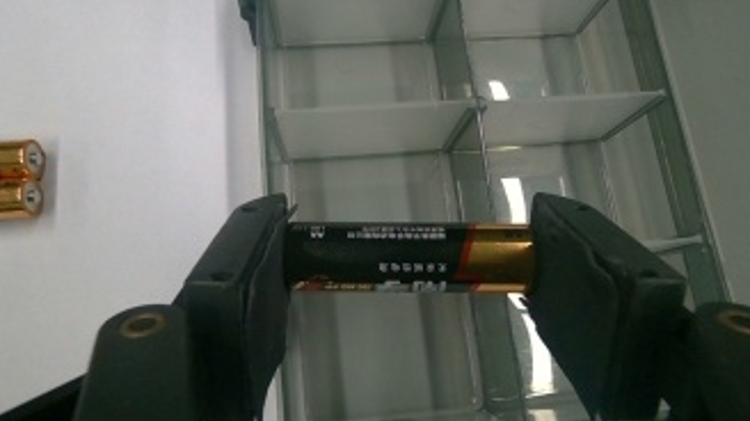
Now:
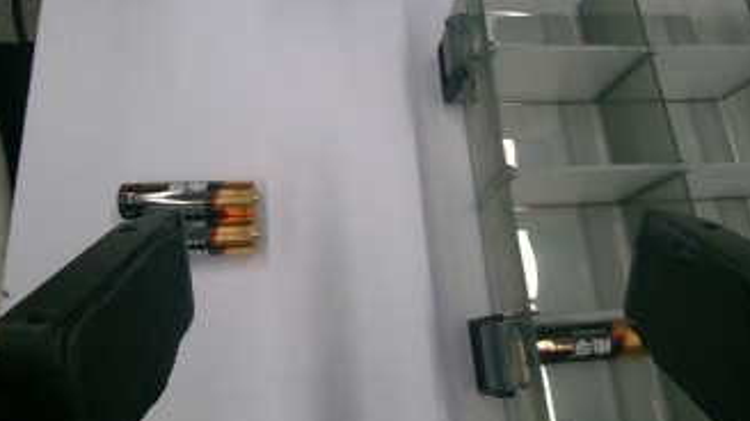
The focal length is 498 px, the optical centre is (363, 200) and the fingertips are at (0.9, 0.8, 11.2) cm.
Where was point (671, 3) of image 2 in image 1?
out of view
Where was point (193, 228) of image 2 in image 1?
out of view
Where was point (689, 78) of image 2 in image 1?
[531, 10]
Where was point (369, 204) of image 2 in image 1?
[168, 161]
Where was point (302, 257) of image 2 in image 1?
[90, 219]
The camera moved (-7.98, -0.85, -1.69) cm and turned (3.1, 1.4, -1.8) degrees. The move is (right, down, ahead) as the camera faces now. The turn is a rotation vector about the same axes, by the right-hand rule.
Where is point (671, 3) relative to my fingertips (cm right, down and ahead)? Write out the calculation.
Same point in image 1: out of view, so can't triangulate
Estimated depth ≈ 23.0 cm
Right of the camera ≈ 14.4 cm
Down from the camera ≈ -9.2 cm
Offset = (right, down, depth) - fingertips = (14.4, -9.2, 23.0) - (0.9, 0.8, 11.2) = (13.5, -10.0, 11.8) cm
If I closed now, would that point be between the fingertips? no
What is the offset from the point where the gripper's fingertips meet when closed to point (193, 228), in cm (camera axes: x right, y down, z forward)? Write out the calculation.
Same point in image 1: out of view, so can't triangulate
Estimated depth ≈ 17.8 cm
Right of the camera = (x - centre x) * depth / focal length = (193 - 363) * 17.8 / 498 = -6.1 cm
Down from the camera = (y - centre y) * depth / focal length = (228 - 200) * 17.8 / 498 = 1.0 cm
Offset = (right, down, depth) - fingertips = (-6.1, 1.0, 17.8) - (0.9, 0.8, 11.2) = (-7.0, 0.2, 6.6) cm
If I closed now, would that point be between the fingertips? no
